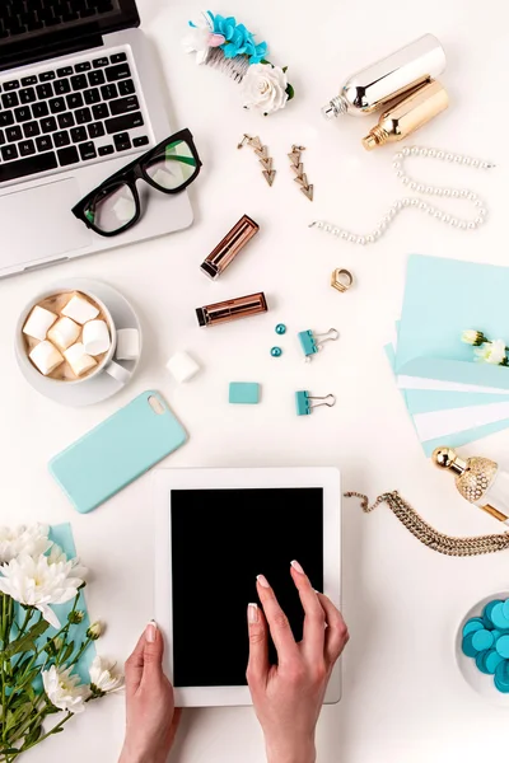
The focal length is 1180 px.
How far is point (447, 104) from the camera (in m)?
1.24
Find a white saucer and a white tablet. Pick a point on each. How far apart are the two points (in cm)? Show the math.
White saucer: pixel (102, 379), depth ~ 121.8 cm
White tablet: pixel (229, 567), depth ~ 117.3 cm
Offset across the image ~ 23.0 cm
Depth offset = 121.8 - 117.3 = 4.5 cm
Total distance = sqrt(offset across the image**2 + depth offset**2) = sqrt(23.0**2 + 4.5**2) = 23.4 cm
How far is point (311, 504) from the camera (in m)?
1.17
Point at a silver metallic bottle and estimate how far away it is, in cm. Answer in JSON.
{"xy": [388, 78], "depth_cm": 121.7}
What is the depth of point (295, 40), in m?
1.26
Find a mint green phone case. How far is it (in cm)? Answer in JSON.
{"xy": [117, 452], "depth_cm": 122.2}
